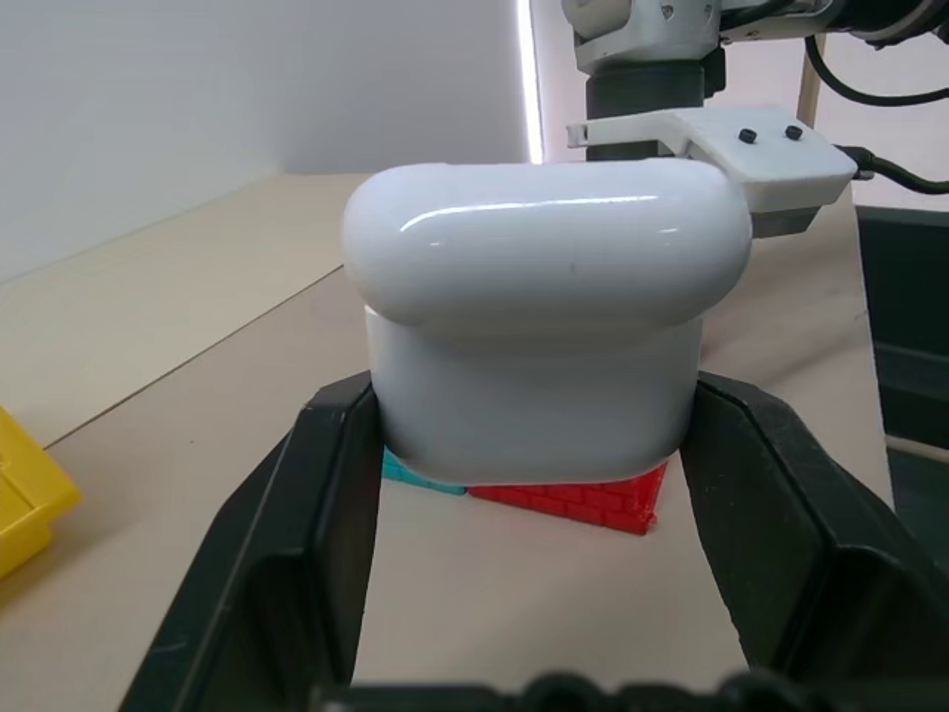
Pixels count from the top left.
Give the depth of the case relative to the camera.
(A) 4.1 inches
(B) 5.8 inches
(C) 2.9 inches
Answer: C
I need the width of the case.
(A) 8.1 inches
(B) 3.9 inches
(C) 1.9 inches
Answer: C
